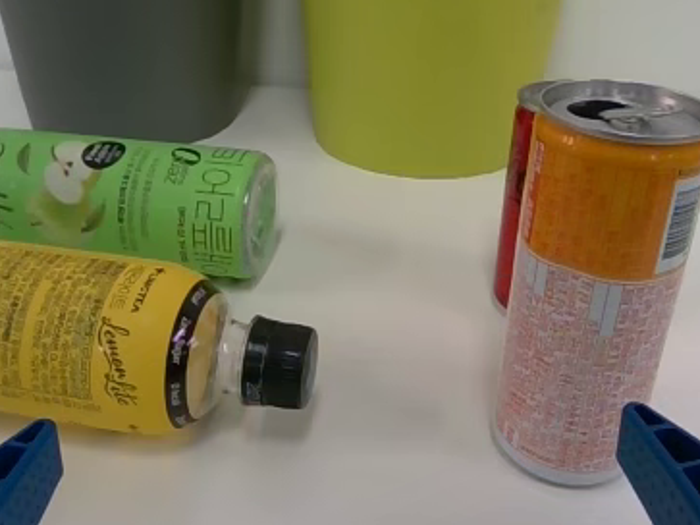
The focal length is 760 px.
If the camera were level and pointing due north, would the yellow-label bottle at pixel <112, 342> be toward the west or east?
west

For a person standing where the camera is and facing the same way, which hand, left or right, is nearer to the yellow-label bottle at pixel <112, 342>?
left

